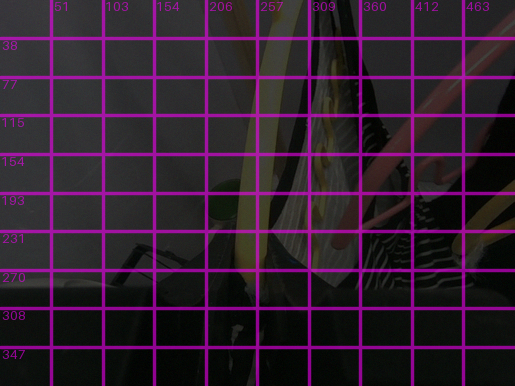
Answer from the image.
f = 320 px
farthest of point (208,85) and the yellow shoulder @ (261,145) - point (208,85)
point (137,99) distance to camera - 44.0 cm
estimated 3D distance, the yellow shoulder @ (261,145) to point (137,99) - 37.8 cm
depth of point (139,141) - 45.4 cm
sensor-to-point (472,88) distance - 49.4 cm
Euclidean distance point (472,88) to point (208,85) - 43.7 cm
